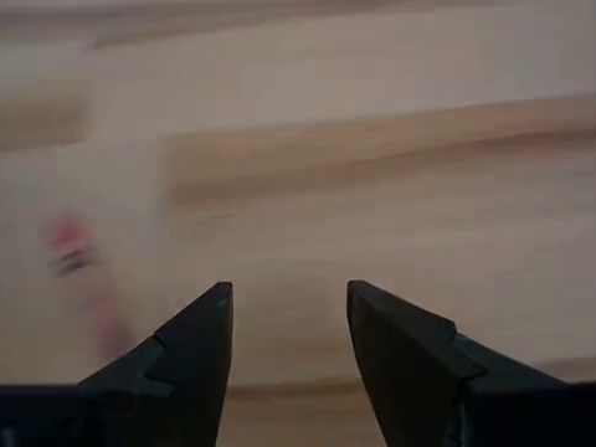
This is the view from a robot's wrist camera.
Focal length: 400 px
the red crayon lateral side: left
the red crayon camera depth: 14.6 cm
